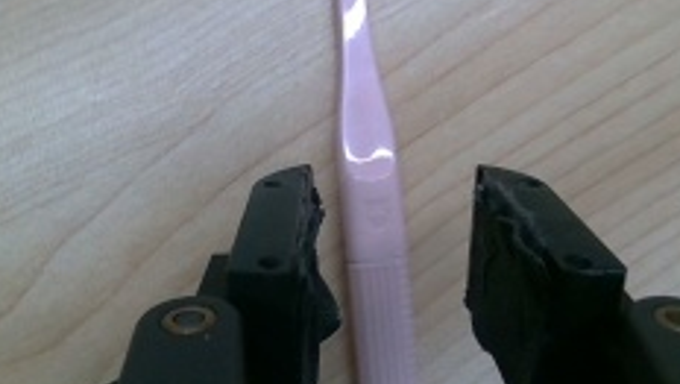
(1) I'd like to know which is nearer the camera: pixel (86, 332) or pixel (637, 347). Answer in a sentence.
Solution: Checking pixel (86, 332) against pixel (637, 347), the one with less depth is pixel (637, 347).
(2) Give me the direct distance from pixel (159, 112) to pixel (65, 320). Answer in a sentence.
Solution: Pixel (159, 112) and pixel (65, 320) sit about 4.7 cm from each other.
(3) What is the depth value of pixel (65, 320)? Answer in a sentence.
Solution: Pixel (65, 320) lies at roughly 12.8 cm from the camera.
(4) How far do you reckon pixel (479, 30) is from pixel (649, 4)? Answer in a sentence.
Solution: The distance from pixel (479, 30) to pixel (649, 4) is 4.0 cm.
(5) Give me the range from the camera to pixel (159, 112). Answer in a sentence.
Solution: The picture puts pixel (159, 112) at a depth of 13.0 cm.
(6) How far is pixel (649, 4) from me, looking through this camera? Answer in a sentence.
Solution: The z-distance from the camera to pixel (649, 4) is 14.5 cm.
